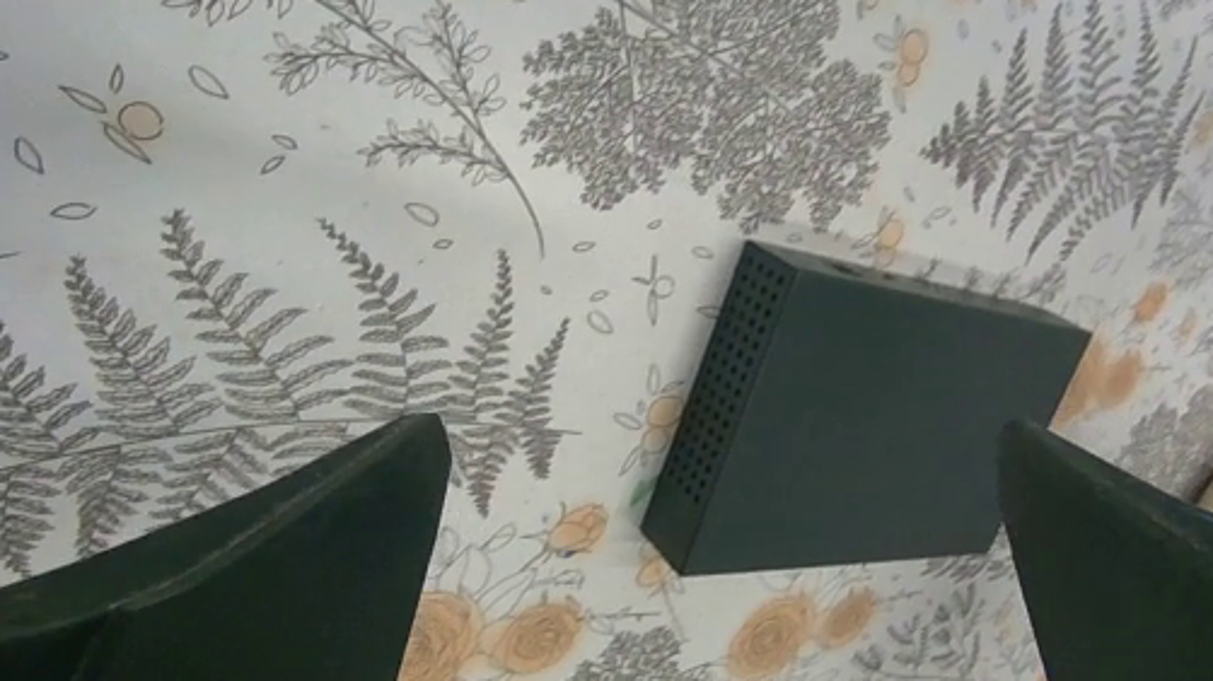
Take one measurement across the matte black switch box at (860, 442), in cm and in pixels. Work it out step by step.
Physical span ≈ 10.0 cm
Edge pixels: (816, 563), (919, 282)
Span in the image = √((919 − 816)² + (563 − 282)²) = 299 px
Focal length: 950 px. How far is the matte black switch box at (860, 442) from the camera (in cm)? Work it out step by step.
Depth = focal length × physical span / span in the image = 950 × 10.0 / 299 = 31.8 cm
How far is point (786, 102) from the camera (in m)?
0.264
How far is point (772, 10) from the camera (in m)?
0.249
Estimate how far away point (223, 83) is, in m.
0.184
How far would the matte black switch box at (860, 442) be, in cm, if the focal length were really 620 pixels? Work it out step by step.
Depth = focal length × physical span / span in the image = 620 × 10.0 / 299 = 20.7 cm
